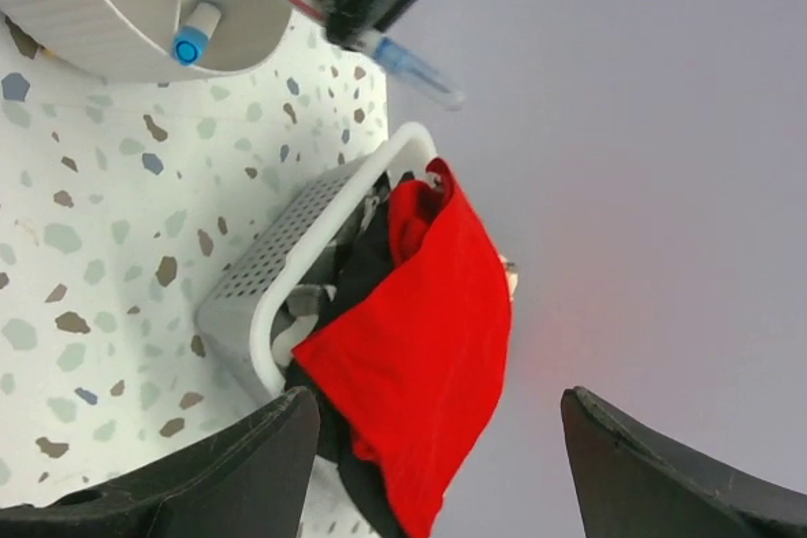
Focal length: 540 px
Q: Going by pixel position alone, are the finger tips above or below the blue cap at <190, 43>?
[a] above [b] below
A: [b]
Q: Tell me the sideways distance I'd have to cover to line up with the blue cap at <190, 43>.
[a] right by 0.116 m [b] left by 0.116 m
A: [b]
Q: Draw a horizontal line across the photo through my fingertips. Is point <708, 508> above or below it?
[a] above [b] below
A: [b]
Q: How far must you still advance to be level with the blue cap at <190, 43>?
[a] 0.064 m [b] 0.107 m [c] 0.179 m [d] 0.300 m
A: [c]
